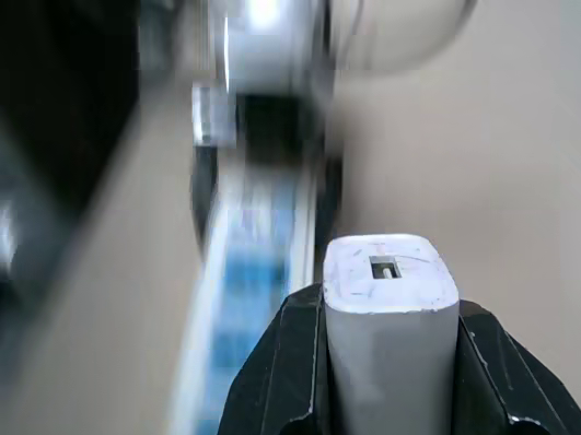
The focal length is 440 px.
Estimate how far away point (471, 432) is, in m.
0.068
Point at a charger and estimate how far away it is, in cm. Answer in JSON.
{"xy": [387, 329], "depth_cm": 6.7}
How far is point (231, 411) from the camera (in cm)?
6.0
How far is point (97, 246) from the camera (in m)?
0.242
